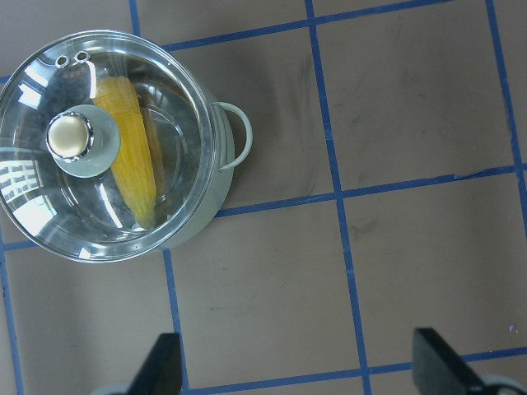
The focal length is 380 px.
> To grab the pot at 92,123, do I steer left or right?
Left for the pot.
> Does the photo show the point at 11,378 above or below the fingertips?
In the photo, the point at 11,378 is below the fingertips.
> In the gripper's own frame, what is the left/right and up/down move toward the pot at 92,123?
The gripper should go 17.4 cm left and 10.9 cm up.
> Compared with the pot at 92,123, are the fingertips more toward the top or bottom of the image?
The fingertips are closer to the bottom edge than the pot at 92,123.
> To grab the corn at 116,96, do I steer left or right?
Left for the corn at 116,96.
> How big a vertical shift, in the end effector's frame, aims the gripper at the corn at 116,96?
Roughly 14.8 cm up.
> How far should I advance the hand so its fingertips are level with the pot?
Around 20.6 cm forward.
